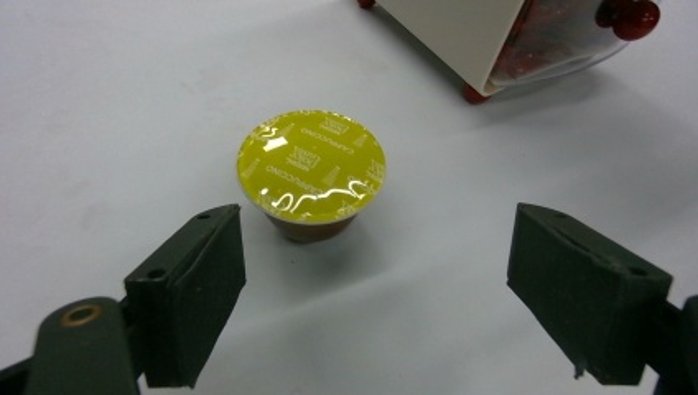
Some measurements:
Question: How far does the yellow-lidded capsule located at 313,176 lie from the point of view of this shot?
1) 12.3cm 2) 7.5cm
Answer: 1)

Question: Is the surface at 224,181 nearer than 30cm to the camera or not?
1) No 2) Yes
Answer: 2)

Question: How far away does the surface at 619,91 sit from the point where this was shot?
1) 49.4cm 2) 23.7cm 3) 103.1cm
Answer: 2)

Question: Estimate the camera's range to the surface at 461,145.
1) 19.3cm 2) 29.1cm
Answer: 1)

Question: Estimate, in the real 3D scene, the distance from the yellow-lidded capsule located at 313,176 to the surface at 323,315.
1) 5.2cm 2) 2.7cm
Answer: 1)

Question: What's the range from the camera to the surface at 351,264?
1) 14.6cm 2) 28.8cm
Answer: 1)

